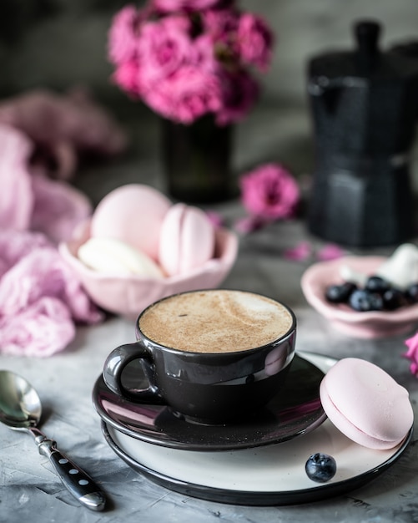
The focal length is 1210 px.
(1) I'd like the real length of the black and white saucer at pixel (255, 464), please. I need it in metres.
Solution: It comes to about 0.150 m.
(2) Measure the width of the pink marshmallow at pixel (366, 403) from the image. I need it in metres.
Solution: Best guess: 0.054 m.
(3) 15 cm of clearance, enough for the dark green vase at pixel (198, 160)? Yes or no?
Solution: yes
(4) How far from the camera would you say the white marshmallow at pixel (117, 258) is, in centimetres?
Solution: Approximately 84.6 cm.
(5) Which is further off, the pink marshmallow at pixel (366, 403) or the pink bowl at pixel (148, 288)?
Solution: the pink bowl
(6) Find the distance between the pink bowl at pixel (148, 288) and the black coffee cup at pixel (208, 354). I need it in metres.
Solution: Just about 0.194 m.
